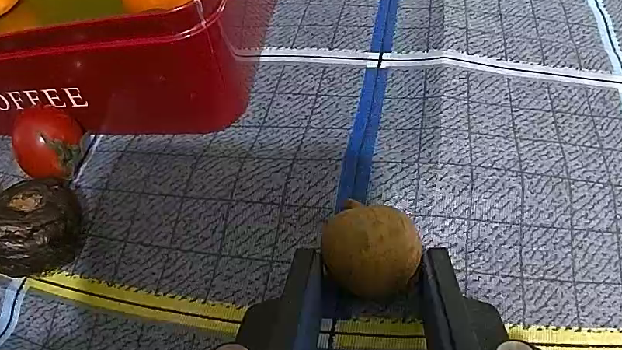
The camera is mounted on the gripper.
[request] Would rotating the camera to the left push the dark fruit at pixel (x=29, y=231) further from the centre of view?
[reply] no
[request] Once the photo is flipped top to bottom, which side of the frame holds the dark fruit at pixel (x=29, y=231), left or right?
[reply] left
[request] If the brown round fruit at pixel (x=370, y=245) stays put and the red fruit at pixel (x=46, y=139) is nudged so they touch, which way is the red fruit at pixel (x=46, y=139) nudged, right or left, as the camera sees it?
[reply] right
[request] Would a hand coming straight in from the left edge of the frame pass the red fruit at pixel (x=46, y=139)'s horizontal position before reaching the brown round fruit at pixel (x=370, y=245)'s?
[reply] yes
